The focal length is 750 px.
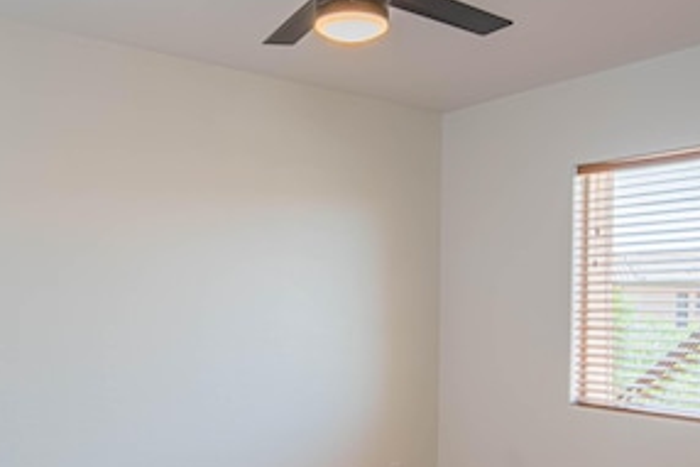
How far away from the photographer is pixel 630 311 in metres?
3.94

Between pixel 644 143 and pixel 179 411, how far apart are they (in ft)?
8.72

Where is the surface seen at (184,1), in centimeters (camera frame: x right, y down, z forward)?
(-66, -92, 303)

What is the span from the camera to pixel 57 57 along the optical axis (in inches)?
132

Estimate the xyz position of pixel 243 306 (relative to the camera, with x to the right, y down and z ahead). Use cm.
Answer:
(-57, 39, 390)

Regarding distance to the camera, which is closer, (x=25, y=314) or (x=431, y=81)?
(x=25, y=314)

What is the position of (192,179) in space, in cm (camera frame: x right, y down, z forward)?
(-80, -26, 375)

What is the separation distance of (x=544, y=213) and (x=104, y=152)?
94.1 inches

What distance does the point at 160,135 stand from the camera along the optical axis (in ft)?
12.0

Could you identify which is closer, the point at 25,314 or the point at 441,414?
the point at 25,314

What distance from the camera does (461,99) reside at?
179 inches

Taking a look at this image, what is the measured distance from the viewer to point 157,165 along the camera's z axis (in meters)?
3.63

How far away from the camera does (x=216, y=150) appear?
151 inches

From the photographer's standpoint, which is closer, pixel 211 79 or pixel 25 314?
pixel 25 314

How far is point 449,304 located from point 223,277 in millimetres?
1593

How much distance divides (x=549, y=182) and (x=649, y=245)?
2.17 ft

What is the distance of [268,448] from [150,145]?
1.69 metres

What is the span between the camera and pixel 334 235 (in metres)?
4.33

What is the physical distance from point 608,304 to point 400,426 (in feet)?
4.63

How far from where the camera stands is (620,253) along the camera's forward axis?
4007 mm

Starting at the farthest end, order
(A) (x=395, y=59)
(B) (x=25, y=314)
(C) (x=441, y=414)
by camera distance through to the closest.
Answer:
(C) (x=441, y=414) > (A) (x=395, y=59) > (B) (x=25, y=314)

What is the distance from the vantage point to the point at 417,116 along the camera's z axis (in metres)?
4.78

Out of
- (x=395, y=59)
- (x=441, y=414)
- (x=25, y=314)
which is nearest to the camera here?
(x=25, y=314)
